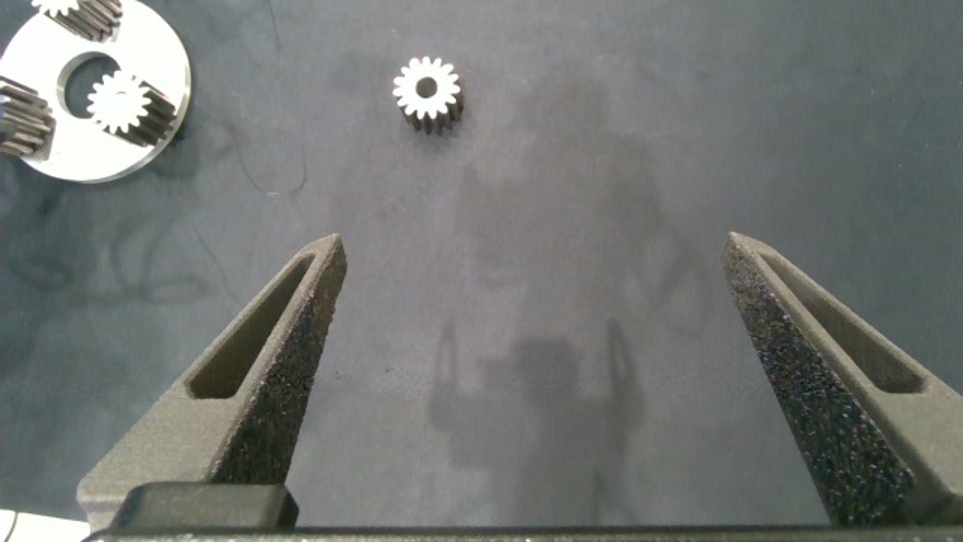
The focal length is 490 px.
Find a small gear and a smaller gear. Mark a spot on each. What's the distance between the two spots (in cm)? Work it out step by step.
Small gear: pixel (426, 85), depth ≈ 31.5 cm
Smaller gear: pixel (24, 113), depth ≈ 32.5 cm
Gap across the image ≈ 27.0 cm
Depth gap = 32.5 - 31.5 = 1.0 cm
Total distance = √(gap across the image² + depth gap²) = √(27.0² + 1.0²) = 27.0 cm
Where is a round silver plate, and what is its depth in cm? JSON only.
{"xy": [85, 155], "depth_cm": 33.8}
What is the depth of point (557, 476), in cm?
30.1
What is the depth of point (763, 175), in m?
0.315
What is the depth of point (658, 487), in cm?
29.7
